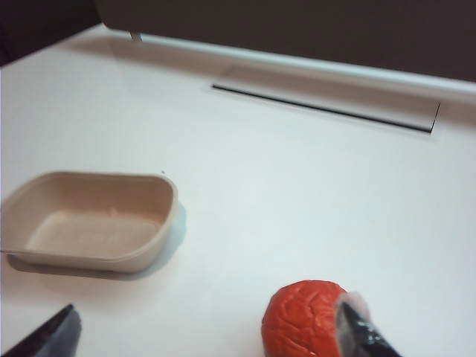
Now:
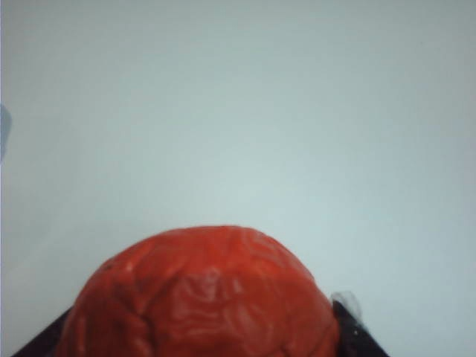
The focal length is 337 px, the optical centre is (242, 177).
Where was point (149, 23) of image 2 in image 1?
[258, 157]
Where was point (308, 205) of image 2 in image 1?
[356, 280]
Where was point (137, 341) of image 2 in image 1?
[306, 320]
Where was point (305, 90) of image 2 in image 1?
[354, 211]
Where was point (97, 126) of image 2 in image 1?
[236, 222]
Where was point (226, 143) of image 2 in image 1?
[309, 240]
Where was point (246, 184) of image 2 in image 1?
[322, 265]
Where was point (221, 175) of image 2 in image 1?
[308, 258]
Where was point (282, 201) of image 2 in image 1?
[342, 277]
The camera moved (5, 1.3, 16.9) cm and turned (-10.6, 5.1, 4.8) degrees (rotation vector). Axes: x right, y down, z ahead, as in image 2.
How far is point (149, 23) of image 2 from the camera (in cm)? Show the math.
Match in image 1: (258, 157)
Lens distortion: small
Without the rotation = (258, 157) rotated by (10.6, -5.1, -4.8) degrees = (224, 93)
Shift in x = 224 - 149 = 75 px
Pixels from centre = 224 - 242 = -18 px
Depth = (focal length * move right - pixels from centre * move ahead) / shift = (337 * 5 - (-18) * 16.9) / 75 = (1685 - (-304.2)) / 75 = 1989.2 / 75 = 26.5 cm
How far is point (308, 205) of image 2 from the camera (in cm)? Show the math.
Match in image 1: (356, 280)
Lens distortion: small
Without the rotation = (356, 280) rotated by (10.6, -5.1, -4.8) degrees = (325, 205)
Shift in x = 325 - 308 = 17 px
Pixels from centre = 325 - 242 = 83 px
Depth = (focal length * move right - pixels from centre * move ahead) / shift = (337 * 5 - 83 * 16.9) / 17 = (1685 - 1402.7) / 17 = 282.3 / 17 = 16.6 cm
